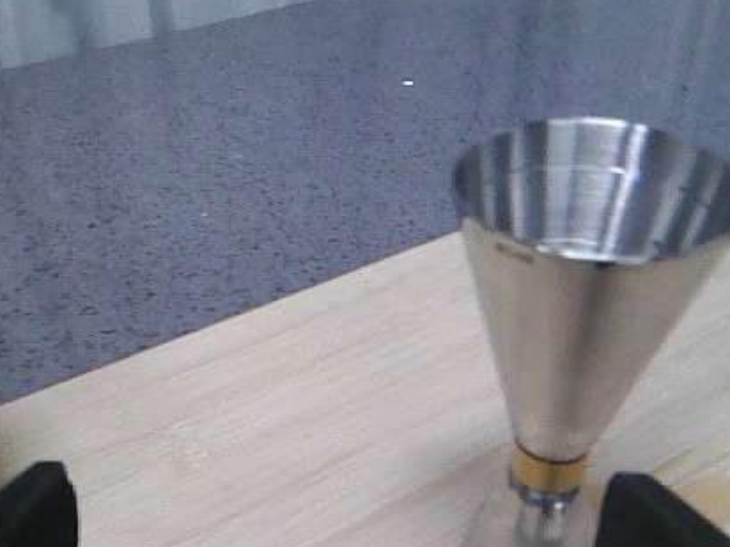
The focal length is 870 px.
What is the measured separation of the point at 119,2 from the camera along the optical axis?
57.6 cm

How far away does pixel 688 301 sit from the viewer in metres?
0.14

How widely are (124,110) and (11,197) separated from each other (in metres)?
0.10

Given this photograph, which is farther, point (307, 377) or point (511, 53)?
point (511, 53)

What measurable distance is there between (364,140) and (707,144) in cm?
17.0

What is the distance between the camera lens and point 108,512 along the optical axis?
231 millimetres

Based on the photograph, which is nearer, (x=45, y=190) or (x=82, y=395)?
(x=82, y=395)

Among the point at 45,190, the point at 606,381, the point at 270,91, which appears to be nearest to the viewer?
the point at 606,381

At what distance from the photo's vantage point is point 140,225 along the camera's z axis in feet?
1.26

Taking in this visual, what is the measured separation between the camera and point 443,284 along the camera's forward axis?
0.32 m

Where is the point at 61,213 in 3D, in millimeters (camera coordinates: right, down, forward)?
(-137, -27, 393)

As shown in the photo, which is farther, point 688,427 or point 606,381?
point 688,427

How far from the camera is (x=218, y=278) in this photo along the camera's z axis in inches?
13.79

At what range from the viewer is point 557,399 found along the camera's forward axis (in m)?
0.15

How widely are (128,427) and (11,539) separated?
0.564 ft

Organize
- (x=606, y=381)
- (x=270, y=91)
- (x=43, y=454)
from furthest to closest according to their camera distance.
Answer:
1. (x=270, y=91)
2. (x=43, y=454)
3. (x=606, y=381)

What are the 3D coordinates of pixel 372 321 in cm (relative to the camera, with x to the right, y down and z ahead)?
(0.3, 1.6, 29.8)

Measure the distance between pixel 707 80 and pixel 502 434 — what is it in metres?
0.33

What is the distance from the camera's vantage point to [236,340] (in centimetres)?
29.0

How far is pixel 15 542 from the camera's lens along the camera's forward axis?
3.55 inches

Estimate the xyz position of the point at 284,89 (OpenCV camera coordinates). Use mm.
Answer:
(-47, -107, 505)

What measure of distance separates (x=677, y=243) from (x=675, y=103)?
0.37 m
